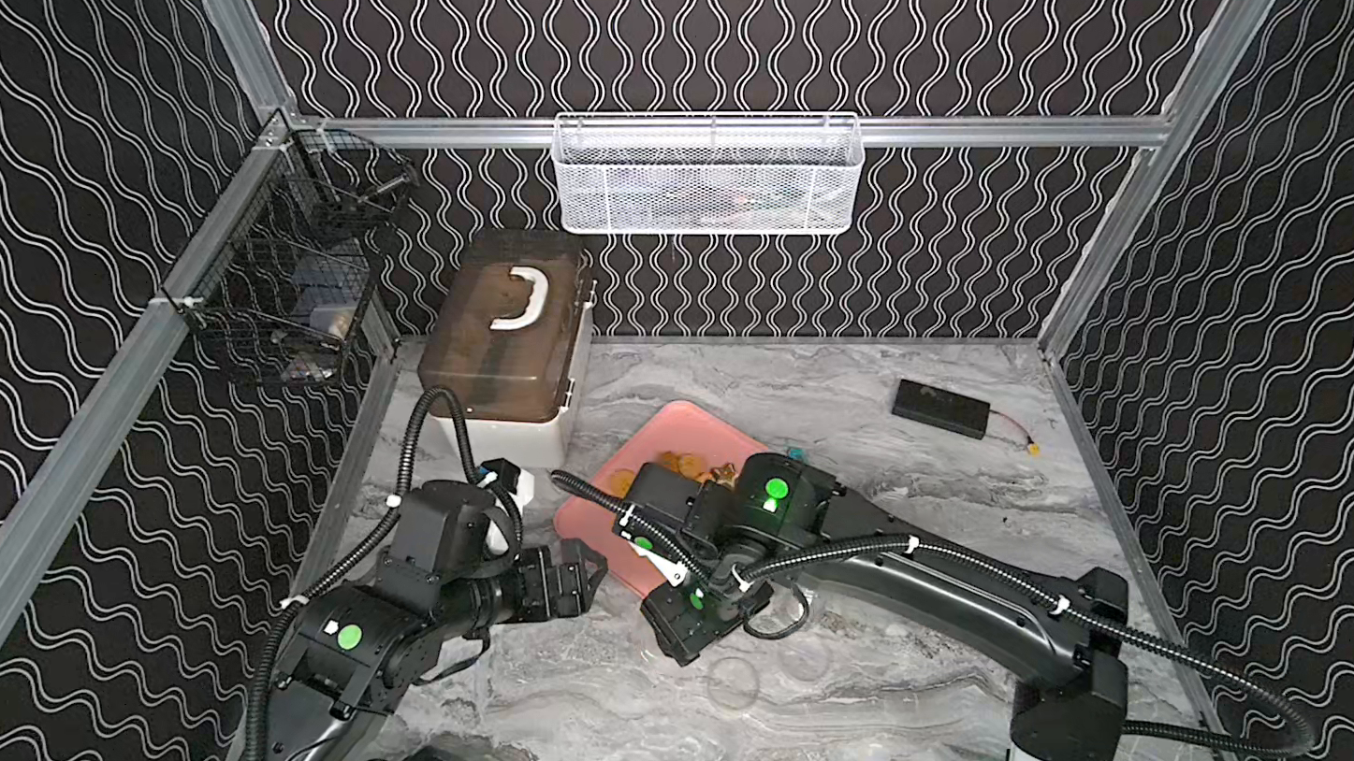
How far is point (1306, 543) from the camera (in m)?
0.739
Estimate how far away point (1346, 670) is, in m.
0.693
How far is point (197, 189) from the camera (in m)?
0.784
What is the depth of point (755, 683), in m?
0.859
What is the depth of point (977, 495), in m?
1.037
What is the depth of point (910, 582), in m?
0.449
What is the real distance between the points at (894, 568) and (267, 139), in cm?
93.3
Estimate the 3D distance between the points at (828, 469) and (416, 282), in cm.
74.4
